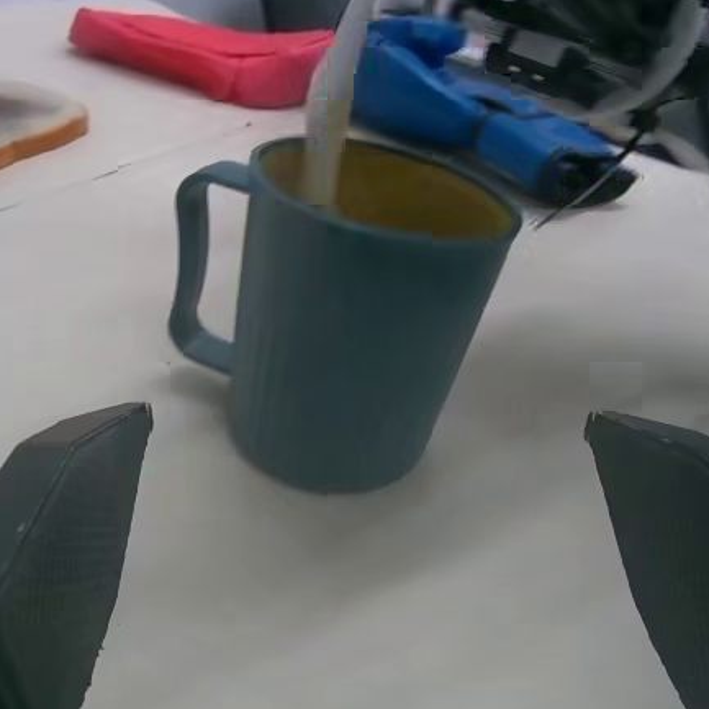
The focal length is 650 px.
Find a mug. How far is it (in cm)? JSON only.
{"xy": [365, 293], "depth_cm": 17.4}
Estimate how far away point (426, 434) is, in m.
0.223
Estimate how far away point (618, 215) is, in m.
0.496
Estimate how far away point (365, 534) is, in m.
0.202
